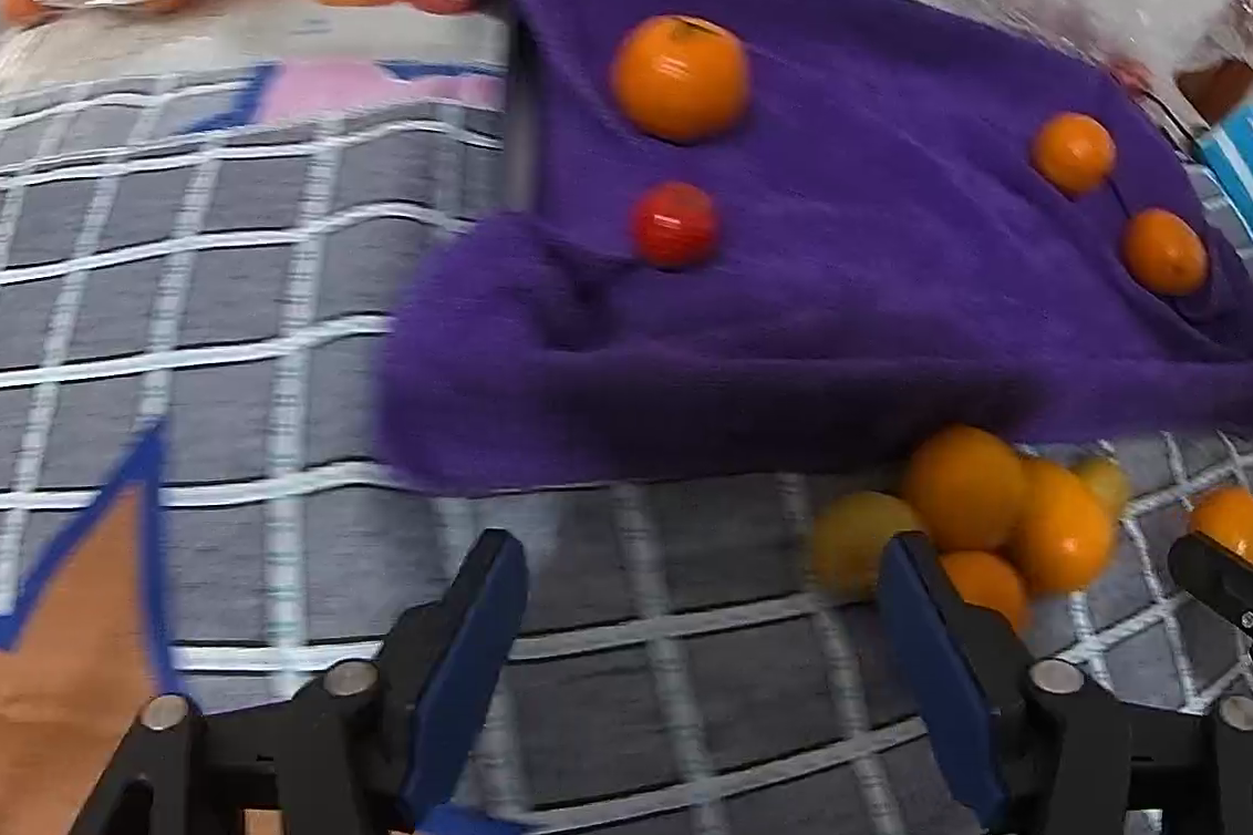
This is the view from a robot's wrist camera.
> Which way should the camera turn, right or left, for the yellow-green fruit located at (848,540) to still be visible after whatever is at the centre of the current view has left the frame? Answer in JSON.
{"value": "right"}
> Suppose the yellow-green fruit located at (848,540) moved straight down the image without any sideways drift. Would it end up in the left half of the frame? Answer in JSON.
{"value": "no"}
